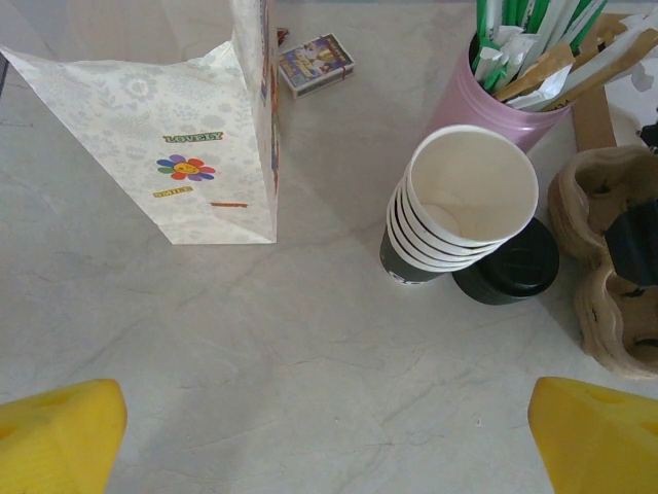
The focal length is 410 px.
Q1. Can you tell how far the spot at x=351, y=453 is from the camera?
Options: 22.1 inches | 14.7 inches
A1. 14.7 inches

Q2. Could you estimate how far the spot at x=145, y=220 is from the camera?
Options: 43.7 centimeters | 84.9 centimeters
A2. 43.7 centimeters

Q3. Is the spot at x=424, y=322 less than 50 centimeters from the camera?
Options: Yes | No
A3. Yes

